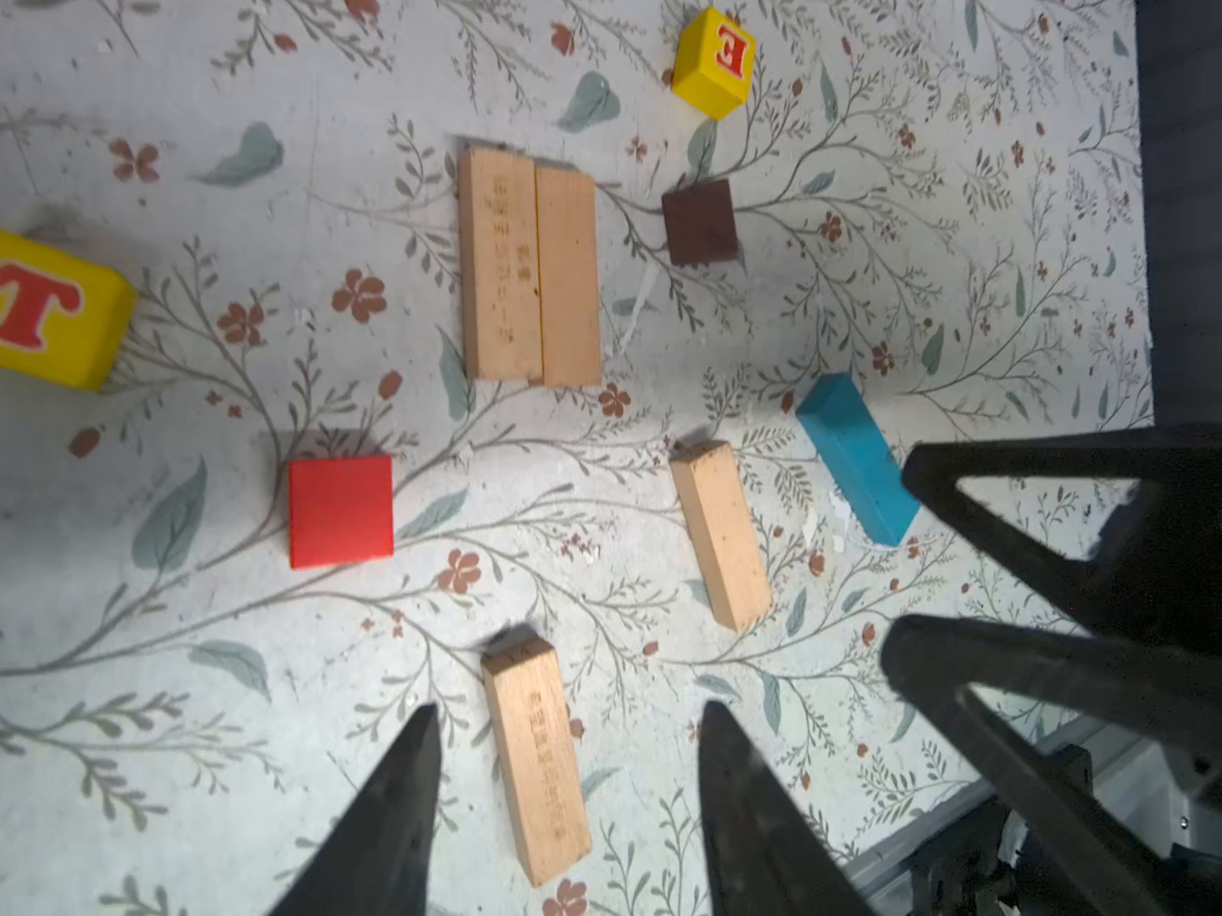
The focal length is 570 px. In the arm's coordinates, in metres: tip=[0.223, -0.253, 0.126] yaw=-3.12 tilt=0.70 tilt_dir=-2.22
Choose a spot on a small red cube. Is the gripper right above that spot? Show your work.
Small red cube: at (342, 491)
Going straight down, the gripper lands at: (407, 591)
Gap right in the picture ≈ -0.024 m
Gap up in the picture ≈ 0.034 m
Picture right, in the arm's axes = (cos(yaw), sin(yaw)) = (cos(-3.12), sin(-3.12)) = (-1.000, -0.022)
Picture up, in the arm's axes = (-sin(yaw), cos(yaw)) = (0.022, -1.000)
Move = gap right * picture right + gap up * picture up = -0.024 * (-1.000, -0.022) + 0.034 * (0.022, -1.000) = (0.025, -0.033) m
Goal = tip + move = (0.223, -0.253) + (0.025, -0.033) = (0.248, -0.286) m
Distance to move = sqrt(0.025^2 + (-0.033)^2) = 0.041 m
Lined up (within 0.02 m)? 0.041 >= 0.02, so no
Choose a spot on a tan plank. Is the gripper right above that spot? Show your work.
Tan plank: at (520, 673)
Going straight down, the gripper lands at: (407, 591)
Gap right in the picture ≈ 0.036 m
Gap up in the picture ≈ -0.028 m
Picture right, in the arm's axes = (cos(yaw), sin(yaw)) = (cos(-3.12), sin(-3.12)) = (-1.000, -0.022)
Picture up, in the arm's axes = (-sin(yaw), cos(yaw)) = (0.022, -1.000)
Move = gap right * picture right + gap up * picture up = 0.036 * (-1.000, -0.022) + (-0.028) * (0.022, -1.000) = (-0.037, 0.027) m
Goal = tip + move = (0.223, -0.253) + (-0.037, 0.027) = (0.186, -0.226) m
Distance to move = sqrt((-0.037)^2 + 0.027^2) = 0.046 m
Lined up (within 0.02 m)? 0.046 >= 0.02, so no
